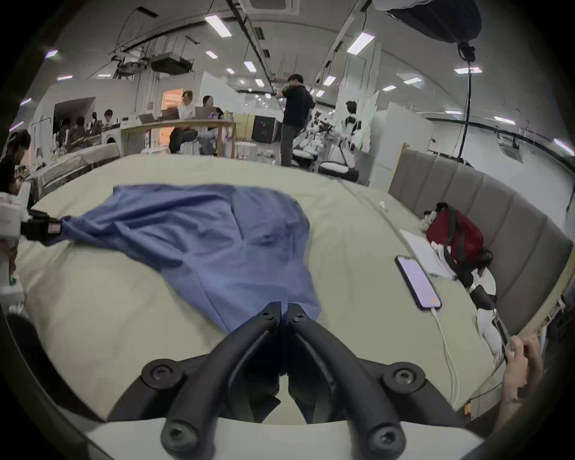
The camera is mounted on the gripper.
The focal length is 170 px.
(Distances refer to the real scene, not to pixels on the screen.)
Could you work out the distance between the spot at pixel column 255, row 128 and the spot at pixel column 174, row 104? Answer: Somewhere around 3.9 m.
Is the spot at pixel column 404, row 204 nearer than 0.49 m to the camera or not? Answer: no
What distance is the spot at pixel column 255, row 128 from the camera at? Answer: It's about 6.8 m away.
